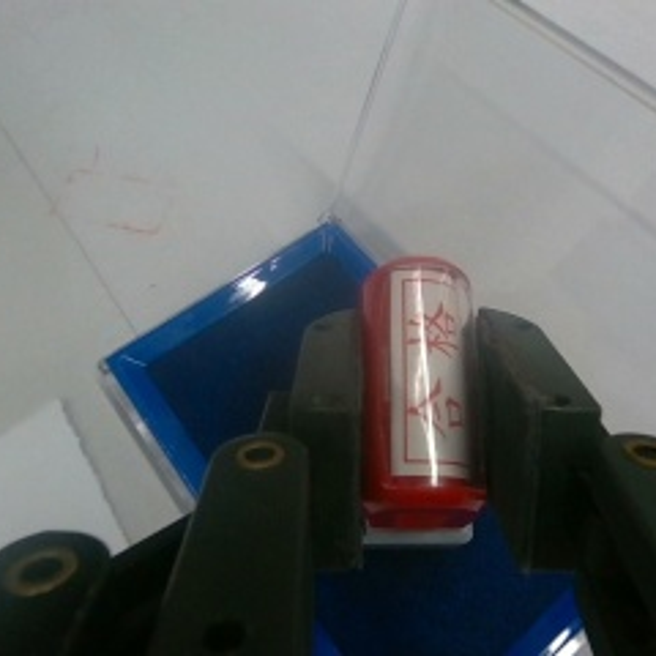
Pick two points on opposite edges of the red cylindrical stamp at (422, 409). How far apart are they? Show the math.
Actual span ~ 4.3 cm
Opposite edges: (420, 258), (424, 528)
Span in pixels = sqrt((424 - 420)**2 + (528 - 258)**2) = 270 px
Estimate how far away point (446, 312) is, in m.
0.095
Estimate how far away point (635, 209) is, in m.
0.217
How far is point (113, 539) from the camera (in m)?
0.160
